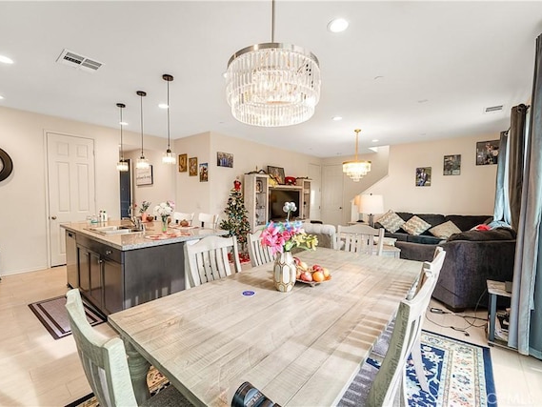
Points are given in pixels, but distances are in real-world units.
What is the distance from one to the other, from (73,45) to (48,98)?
73.6 inches

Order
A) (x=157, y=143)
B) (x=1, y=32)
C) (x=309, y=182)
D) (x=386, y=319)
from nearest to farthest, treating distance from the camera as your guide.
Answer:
1. (x=386, y=319)
2. (x=1, y=32)
3. (x=157, y=143)
4. (x=309, y=182)

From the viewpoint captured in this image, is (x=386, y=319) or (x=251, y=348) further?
(x=386, y=319)

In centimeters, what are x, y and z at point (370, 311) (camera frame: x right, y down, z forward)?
(53, 57, 138)

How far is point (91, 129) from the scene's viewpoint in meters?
4.87

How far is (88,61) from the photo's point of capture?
8.32 ft

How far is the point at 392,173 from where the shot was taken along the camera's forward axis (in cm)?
669

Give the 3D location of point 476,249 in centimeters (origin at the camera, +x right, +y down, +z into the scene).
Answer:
(230, 51, 292)

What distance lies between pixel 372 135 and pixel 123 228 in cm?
510

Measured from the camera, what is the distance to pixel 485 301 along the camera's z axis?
9.86 feet

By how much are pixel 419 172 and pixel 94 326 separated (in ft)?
22.5

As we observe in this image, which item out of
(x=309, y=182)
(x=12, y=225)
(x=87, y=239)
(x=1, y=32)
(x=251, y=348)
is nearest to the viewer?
(x=251, y=348)

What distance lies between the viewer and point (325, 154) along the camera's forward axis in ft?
27.6

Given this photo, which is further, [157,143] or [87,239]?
[157,143]

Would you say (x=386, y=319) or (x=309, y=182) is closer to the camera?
(x=386, y=319)

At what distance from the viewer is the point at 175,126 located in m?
5.00

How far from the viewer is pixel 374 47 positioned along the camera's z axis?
2321mm

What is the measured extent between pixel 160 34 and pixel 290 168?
565 centimetres

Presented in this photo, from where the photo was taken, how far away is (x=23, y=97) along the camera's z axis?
11.5ft

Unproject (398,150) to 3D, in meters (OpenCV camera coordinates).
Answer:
(3.25, -1.36, 6.63)

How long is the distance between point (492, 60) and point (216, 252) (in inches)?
124

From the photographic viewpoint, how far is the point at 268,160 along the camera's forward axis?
267 inches

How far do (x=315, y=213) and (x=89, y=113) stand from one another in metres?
6.81
